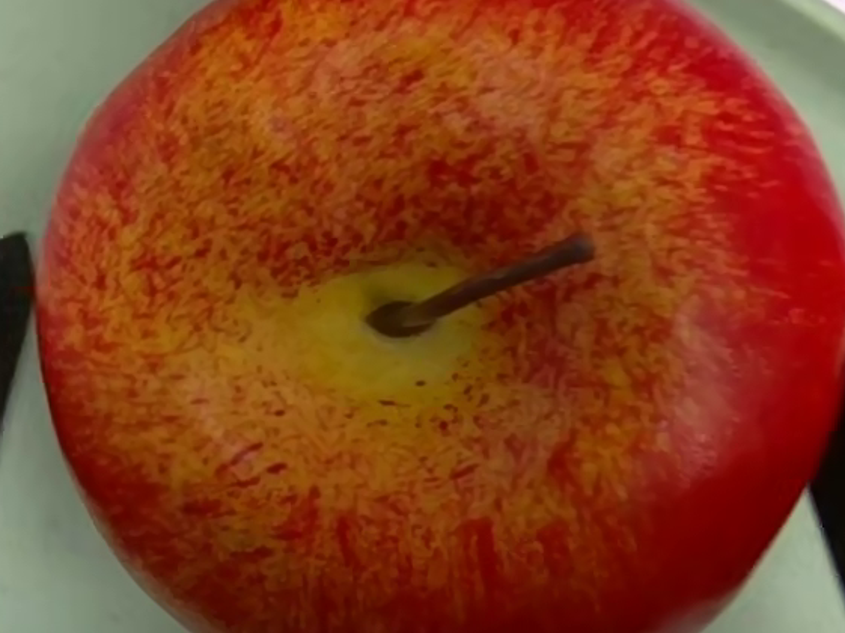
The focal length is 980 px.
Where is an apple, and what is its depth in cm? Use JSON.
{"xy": [443, 314], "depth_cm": 7.9}
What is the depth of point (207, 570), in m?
0.083
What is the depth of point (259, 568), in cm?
8.2
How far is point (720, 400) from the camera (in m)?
0.076
